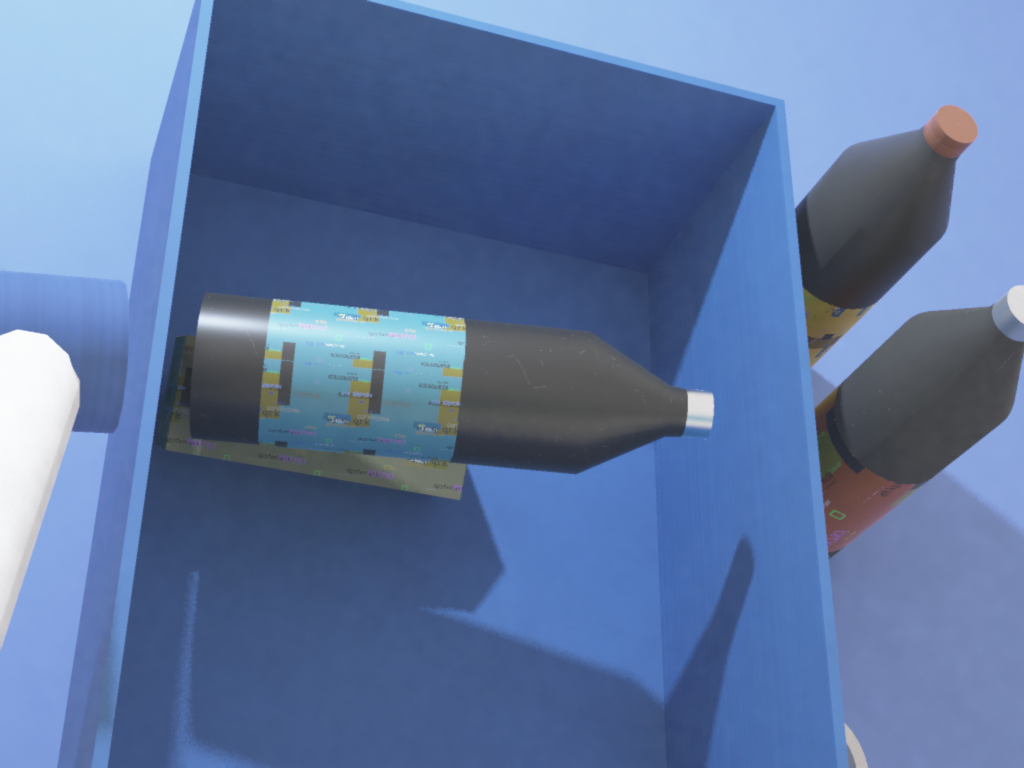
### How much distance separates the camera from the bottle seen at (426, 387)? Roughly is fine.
Looks like 957 mm.

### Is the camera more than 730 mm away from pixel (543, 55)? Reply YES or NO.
YES

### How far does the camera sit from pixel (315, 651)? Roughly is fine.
About 1058 mm from the camera.

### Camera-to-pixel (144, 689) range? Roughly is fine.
About 1007 mm.

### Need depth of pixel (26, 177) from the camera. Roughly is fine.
It's roughly 1157 mm from the lens.

